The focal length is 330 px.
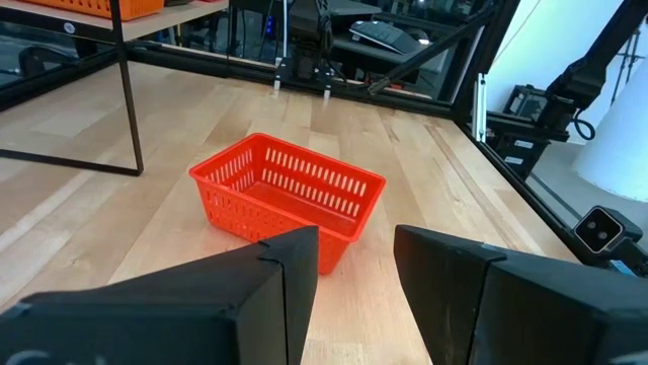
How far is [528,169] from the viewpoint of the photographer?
786mm

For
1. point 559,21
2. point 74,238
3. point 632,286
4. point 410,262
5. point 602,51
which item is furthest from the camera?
point 559,21

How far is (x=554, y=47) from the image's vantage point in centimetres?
251.5

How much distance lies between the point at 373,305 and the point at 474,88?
0.584m

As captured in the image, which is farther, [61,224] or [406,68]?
[406,68]

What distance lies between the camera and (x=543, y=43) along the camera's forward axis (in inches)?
99.28

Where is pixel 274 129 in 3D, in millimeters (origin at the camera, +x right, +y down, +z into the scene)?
(-83, -91, 527)

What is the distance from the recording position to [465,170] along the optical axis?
1.752ft

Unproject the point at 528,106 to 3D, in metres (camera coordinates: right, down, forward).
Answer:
(1.658, -0.649, 2.679)

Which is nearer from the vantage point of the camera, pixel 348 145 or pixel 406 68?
pixel 348 145

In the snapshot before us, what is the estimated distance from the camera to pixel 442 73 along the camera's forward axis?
0.900 m

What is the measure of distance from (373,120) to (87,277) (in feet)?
1.724

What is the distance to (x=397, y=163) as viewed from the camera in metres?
0.509

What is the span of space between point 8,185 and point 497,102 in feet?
10.267

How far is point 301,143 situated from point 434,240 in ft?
1.428

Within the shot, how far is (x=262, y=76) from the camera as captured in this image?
70.3cm

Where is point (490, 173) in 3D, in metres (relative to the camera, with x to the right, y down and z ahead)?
(0.273, -0.020, 0.545)

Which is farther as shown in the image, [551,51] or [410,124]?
[551,51]

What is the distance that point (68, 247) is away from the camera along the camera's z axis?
263 mm

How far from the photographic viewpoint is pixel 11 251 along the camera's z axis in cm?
25.0

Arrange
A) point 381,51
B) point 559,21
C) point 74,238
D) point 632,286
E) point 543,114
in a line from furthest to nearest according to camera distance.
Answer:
point 559,21, point 381,51, point 543,114, point 74,238, point 632,286

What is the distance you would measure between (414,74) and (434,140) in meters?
0.374

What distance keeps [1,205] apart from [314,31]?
0.535 meters
